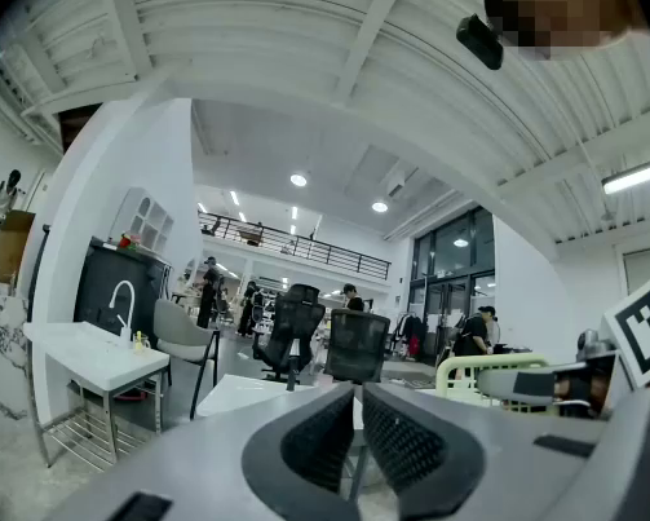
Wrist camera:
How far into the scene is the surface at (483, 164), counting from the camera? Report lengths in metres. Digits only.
1.494

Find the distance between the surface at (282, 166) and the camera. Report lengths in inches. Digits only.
250.0

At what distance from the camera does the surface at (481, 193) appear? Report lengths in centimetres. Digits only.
159.8

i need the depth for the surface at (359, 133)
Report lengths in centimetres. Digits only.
149.3

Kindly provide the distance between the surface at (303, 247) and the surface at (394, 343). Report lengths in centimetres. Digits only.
456.0

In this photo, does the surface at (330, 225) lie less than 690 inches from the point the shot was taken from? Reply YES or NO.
YES.

